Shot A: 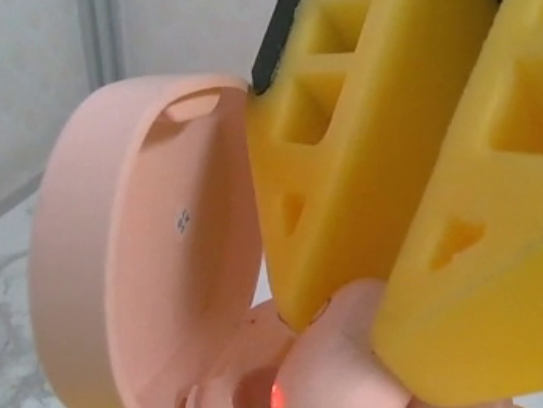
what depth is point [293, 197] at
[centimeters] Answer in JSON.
{"answer_cm": 7.8}
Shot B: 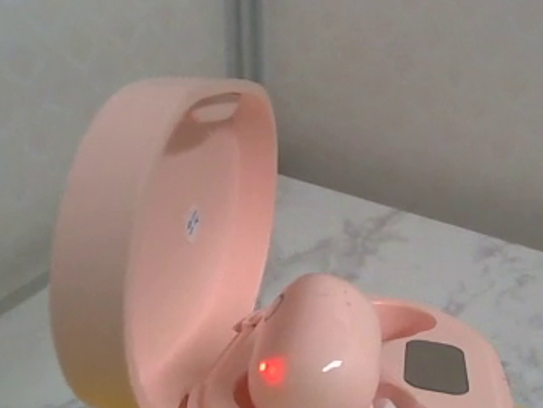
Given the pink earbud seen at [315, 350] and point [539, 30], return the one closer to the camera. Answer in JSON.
{"answer": "pink earbud seen at [315, 350]"}
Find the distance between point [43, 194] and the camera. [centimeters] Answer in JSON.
{"answer_cm": 62.7}
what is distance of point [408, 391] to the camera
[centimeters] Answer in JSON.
{"answer_cm": 6.9}
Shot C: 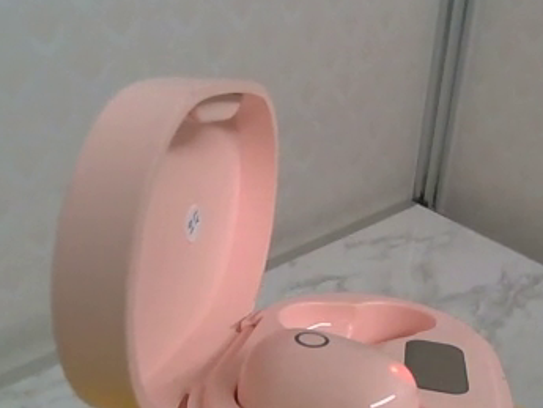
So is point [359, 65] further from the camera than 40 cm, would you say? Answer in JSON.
{"answer": true}
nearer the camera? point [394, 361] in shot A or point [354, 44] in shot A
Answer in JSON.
{"answer": "point [394, 361] in shot A"}
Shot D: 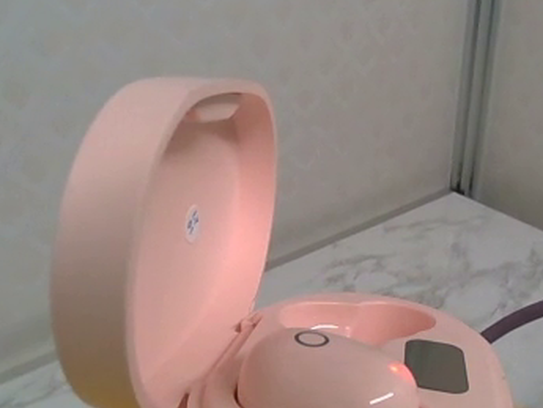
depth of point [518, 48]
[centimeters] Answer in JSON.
{"answer_cm": 87.8}
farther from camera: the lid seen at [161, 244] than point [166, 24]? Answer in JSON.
{"answer": false}
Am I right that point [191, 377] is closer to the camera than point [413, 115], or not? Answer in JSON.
{"answer": true}
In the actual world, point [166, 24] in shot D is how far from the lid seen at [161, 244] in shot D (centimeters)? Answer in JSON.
{"answer_cm": 58.3}
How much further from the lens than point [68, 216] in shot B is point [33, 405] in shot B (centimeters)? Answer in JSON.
{"answer_cm": 41.9}
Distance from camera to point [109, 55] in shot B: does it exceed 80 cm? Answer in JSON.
{"answer": false}
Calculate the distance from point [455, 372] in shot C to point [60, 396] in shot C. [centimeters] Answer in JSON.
{"answer_cm": 54.9}
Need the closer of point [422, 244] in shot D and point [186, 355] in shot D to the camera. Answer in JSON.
{"answer": "point [186, 355] in shot D"}
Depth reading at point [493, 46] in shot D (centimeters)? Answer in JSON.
{"answer_cm": 90.5}
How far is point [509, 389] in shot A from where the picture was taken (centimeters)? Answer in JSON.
{"answer_cm": 6.1}
